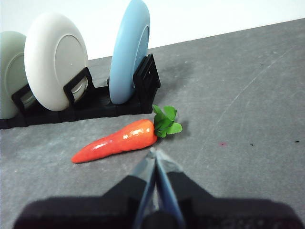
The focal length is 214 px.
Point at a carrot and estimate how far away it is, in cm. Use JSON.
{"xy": [117, 141], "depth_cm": 32.1}
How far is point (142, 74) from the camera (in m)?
0.393
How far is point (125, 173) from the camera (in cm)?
29.9
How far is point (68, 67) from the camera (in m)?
0.435
